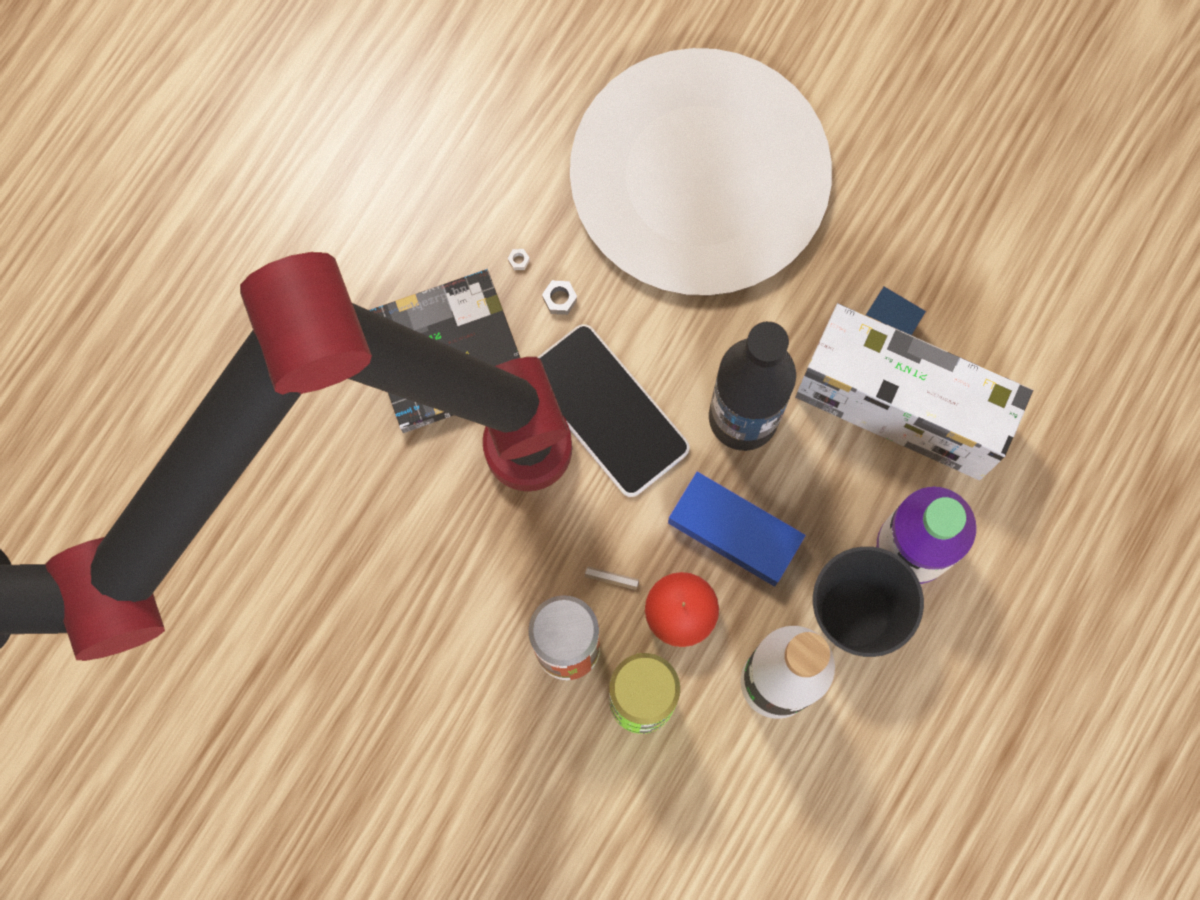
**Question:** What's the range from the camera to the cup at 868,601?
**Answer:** 1.43 m.

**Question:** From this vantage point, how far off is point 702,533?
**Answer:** It's 1.42 m away.

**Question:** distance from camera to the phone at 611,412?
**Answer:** The depth is 1.47 m.

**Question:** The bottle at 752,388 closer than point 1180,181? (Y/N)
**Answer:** Y

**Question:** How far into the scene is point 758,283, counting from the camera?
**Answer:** Looks like 1.50 m.

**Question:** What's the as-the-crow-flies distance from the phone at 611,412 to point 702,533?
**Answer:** I'd say 0.13 m.

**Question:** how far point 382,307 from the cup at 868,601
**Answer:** It's about 0.48 m.

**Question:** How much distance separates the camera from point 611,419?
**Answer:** 1.46 m.

